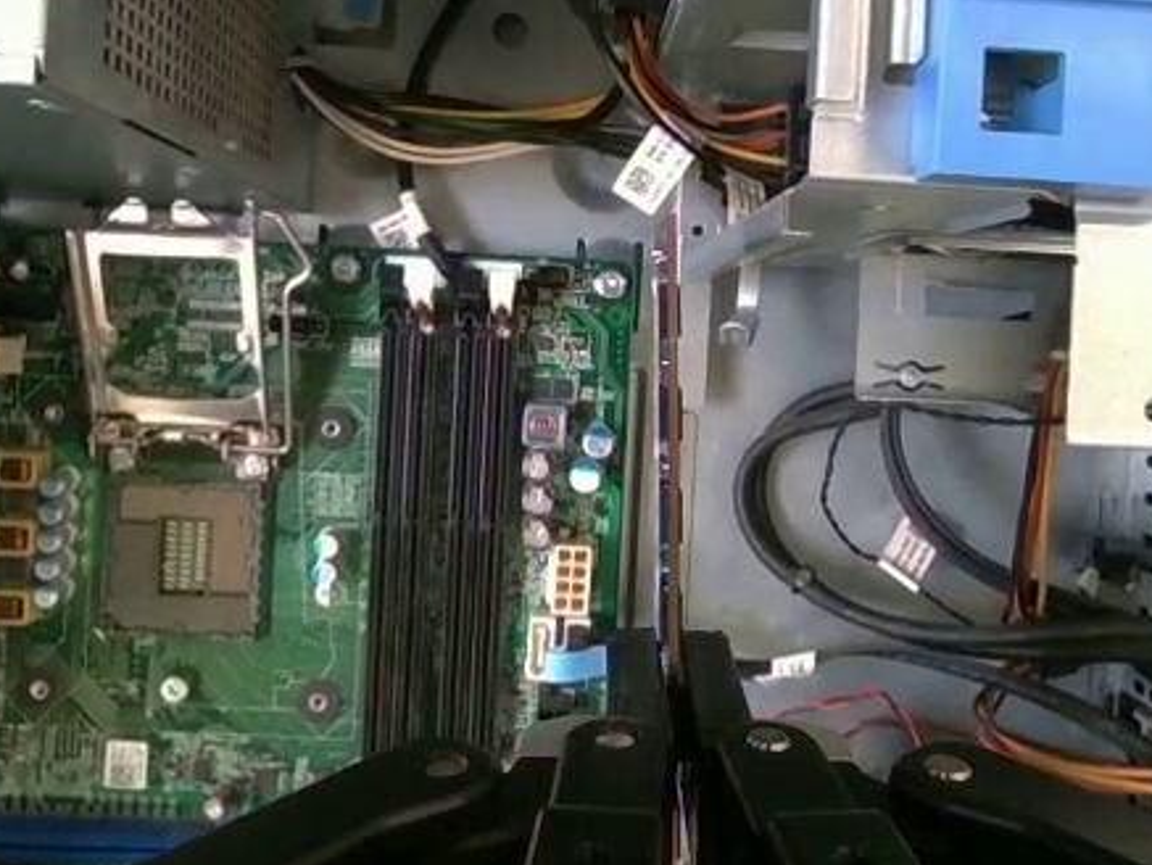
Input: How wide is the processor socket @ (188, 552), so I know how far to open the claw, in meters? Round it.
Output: Approximately 0.04 m.
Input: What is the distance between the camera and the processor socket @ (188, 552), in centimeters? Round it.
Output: Roughly 28 cm.
